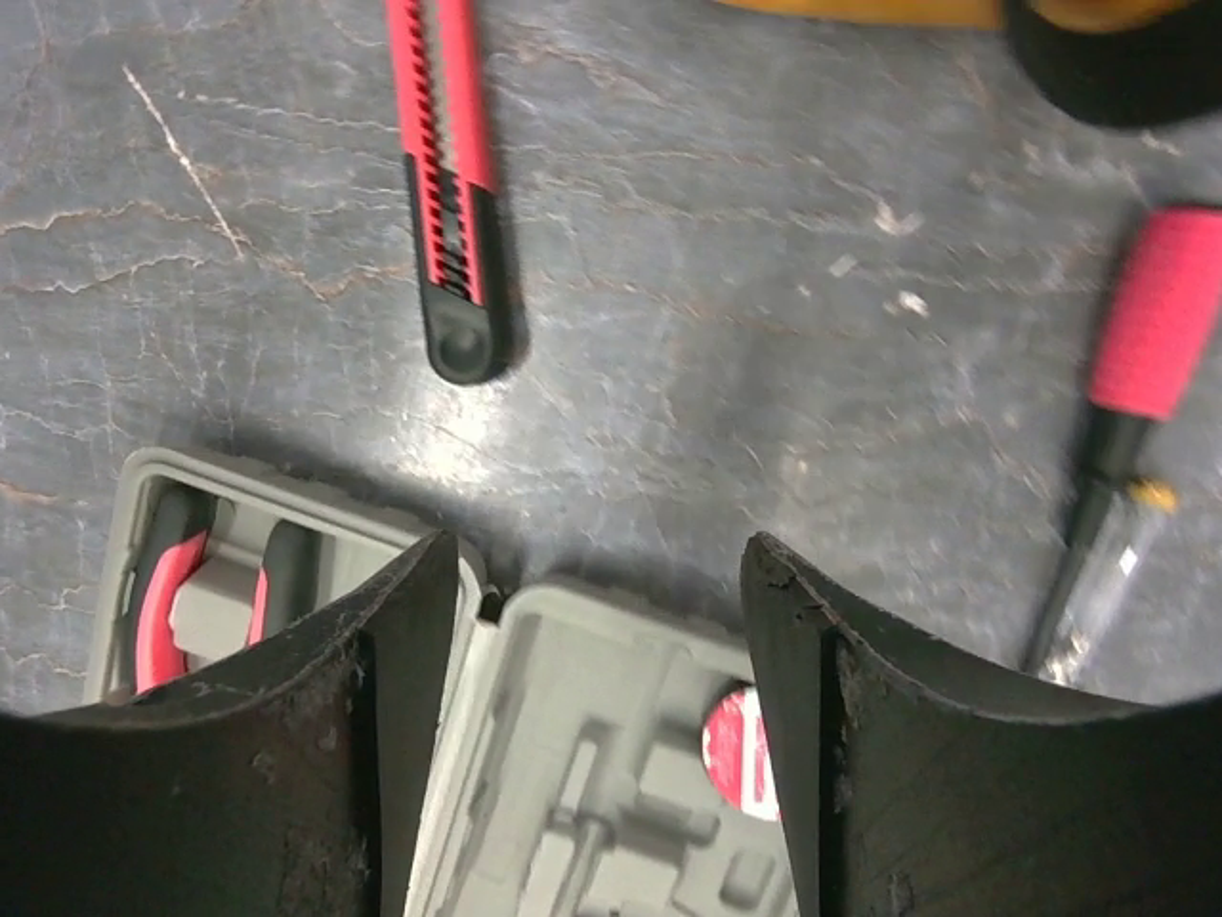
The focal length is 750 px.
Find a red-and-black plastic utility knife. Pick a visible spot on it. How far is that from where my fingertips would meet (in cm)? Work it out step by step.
Where the fingertips would meet: pixel (596, 549), depth: about 14.9 cm
Red-and-black plastic utility knife: pixel (434, 48), depth: about 21.5 cm
Ahead = object depth - fingertip depth = 21.5 - 14.9 = 6.6 cm
Right of the fingertips: about -4.8 cm
Down from the fingertips: about -13.7 cm
Total distance = sqrt(ahead^2 + right^2 + down^2) = sqrt(6.6^2 + (-4.8)^2 + (-13.7)^2) = 15.9 cm
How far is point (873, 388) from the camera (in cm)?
22.6
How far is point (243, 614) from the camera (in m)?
0.243
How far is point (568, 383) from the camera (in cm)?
23.7
